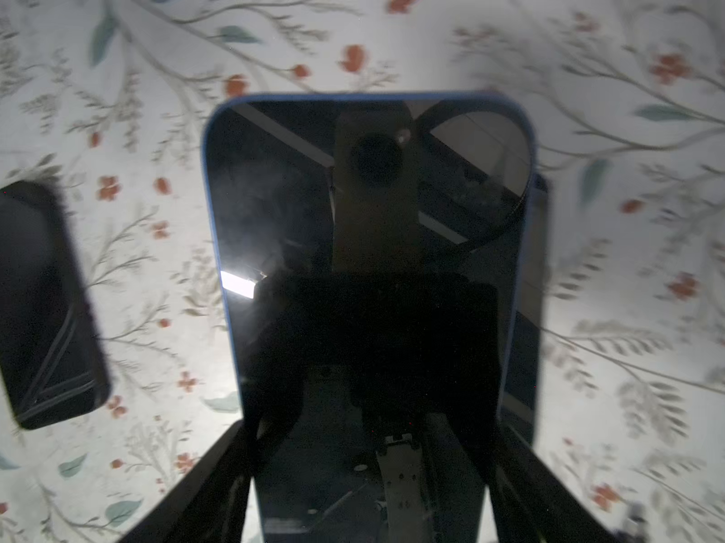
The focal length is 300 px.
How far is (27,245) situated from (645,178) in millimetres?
375

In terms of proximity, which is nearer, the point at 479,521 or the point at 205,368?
the point at 479,521

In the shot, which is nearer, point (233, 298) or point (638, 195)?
point (233, 298)

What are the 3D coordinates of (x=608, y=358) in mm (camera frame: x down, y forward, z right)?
(44, 161, 134)

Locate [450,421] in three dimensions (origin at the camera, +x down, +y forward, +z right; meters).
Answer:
(0.038, 0.082, 0.024)

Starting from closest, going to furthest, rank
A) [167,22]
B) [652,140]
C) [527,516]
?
[527,516] → [652,140] → [167,22]

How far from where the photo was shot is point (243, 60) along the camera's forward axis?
188 millimetres

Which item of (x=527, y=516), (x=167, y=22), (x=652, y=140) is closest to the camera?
(x=527, y=516)

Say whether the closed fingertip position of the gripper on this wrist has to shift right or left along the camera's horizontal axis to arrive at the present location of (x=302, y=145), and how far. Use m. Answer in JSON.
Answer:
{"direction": "left", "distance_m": 0.018}

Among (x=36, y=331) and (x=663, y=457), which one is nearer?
(x=663, y=457)

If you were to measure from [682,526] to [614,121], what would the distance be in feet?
0.676

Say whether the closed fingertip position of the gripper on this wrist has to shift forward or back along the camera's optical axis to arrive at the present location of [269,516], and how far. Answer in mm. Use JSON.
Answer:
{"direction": "back", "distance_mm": 22}

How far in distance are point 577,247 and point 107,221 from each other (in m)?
0.289

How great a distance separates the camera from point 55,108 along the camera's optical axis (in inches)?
8.31

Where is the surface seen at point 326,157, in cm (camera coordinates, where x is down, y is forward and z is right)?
(-2.5, 7.0, -0.8)

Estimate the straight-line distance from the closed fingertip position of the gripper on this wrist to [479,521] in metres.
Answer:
0.036

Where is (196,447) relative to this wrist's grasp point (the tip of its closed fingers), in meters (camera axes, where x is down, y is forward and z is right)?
(0.057, 0.109, -0.112)

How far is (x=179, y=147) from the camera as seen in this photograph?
19.8 cm

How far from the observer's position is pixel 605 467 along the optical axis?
16.4 centimetres

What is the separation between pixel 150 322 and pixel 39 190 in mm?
108

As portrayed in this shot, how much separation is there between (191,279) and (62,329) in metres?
0.094

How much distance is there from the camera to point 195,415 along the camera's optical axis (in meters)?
0.203

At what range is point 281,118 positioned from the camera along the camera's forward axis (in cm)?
7.0

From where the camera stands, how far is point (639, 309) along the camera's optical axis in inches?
6.20

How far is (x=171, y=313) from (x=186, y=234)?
0.049 m

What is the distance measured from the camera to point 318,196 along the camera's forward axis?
0.072 meters

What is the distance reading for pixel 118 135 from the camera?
20.4cm
